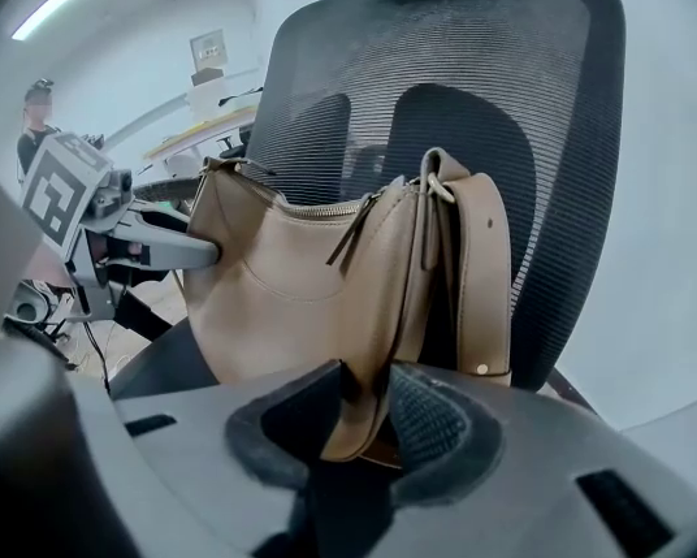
Point [198, 224] has a depth from the camera of 17.1 centimetres.
The actual distance between point [243, 299] and the bag at pixel [302, 288] is close to 6.8 centimetres.
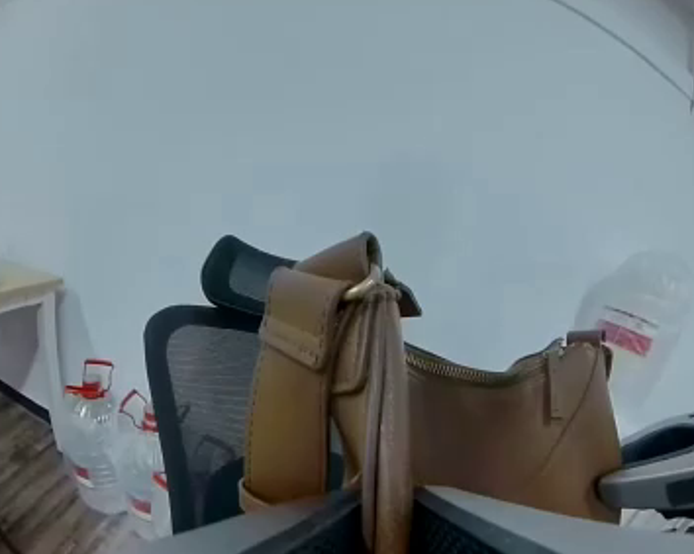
The tan strap at pixel [387, 437] has a depth from the camera of 8.7 centimetres.
The actual distance between the tan strap at pixel [387, 437] and point [283, 110] is close to 90.8 centimetres.
